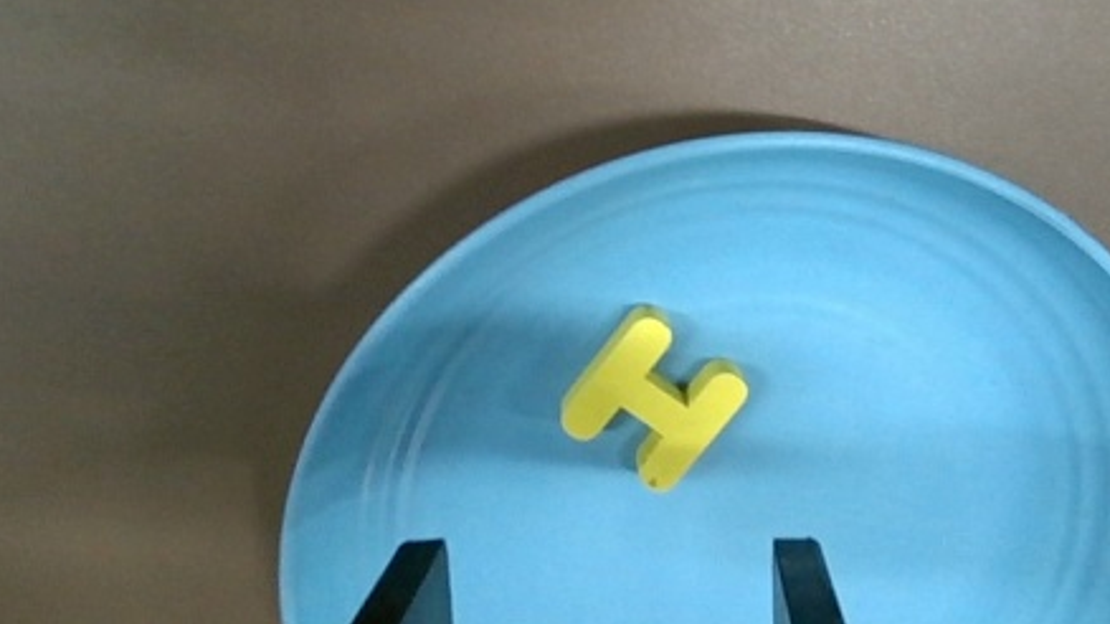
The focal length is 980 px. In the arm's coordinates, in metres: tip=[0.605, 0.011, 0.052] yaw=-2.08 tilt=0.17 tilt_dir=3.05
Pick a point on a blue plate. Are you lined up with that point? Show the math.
Blue plate: at (1075, 450)
Where the gripper would land: (606, 440)
Gap right in the image: about 0.105 m
Gap up in the image: about -0.008 m
Image right, in the arm's axes = (cos(yaw), sin(yaw)) = (cos(-2.08), sin(-2.08)) = (-0.487, -0.873)
Image up, in the arm's axes = (-sin(yaw), cos(yaw)) = (0.873, -0.487)
Move = gap right * image right + gap up * image up = 0.105 * (-0.487, -0.873) + (-0.008) * (0.873, -0.487) = (-0.058, -0.088) m
Target = tip + move = (0.605, 0.011) + (-0.058, -0.088) = (0.547, -0.077) m
Distance to move = sqrt((-0.058)^2 + (-0.088)^2) = 0.105 m
Lined up (within 0.02 m)? 0.105 >= 0.02, so no
